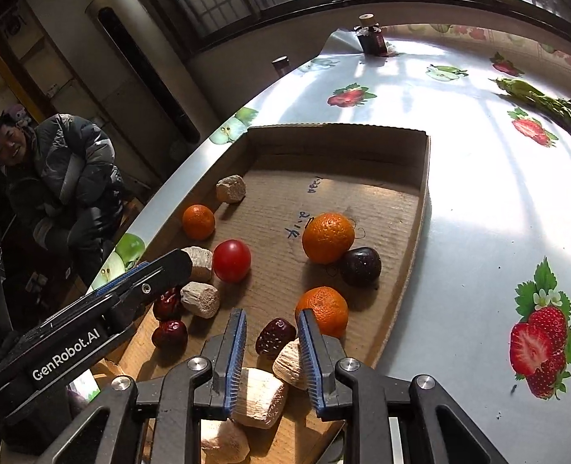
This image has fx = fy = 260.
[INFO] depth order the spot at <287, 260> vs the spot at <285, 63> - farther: The spot at <285, 63>
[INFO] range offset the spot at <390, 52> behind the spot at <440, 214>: 25.7cm
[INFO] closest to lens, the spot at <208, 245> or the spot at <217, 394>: The spot at <217, 394>
